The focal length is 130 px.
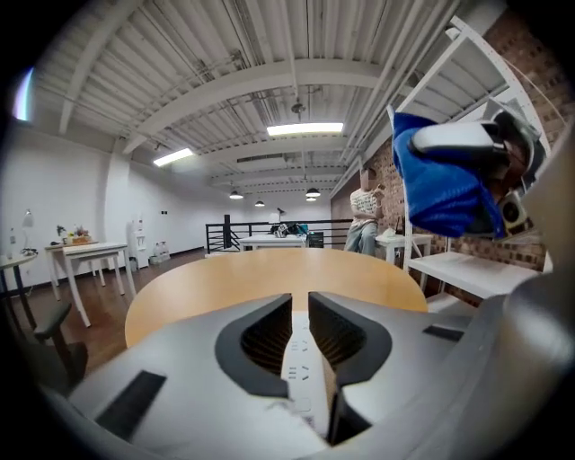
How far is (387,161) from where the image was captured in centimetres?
200.6

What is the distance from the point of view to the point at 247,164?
11.292 ft

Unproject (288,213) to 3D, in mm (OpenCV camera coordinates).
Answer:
(-223, -474, 4594)

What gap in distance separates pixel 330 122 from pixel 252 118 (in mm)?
1445

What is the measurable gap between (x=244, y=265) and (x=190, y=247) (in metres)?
3.871

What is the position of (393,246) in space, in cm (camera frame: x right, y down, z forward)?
(88.0, 17.6, 106.9)

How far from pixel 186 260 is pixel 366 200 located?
404.9cm

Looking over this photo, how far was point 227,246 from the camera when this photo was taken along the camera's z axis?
3.409 m

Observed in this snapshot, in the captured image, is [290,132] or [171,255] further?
[171,255]

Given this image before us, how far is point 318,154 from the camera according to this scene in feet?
11.067

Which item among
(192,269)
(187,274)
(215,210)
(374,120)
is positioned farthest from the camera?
(215,210)

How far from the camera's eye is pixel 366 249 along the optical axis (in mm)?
1331

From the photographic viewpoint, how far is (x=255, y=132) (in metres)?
2.490

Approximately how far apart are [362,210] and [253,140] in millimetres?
2775

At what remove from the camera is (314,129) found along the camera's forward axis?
1.802 m

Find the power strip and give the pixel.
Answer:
[298,358]

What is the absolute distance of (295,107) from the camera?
4.741 ft

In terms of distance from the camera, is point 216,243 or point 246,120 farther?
point 216,243
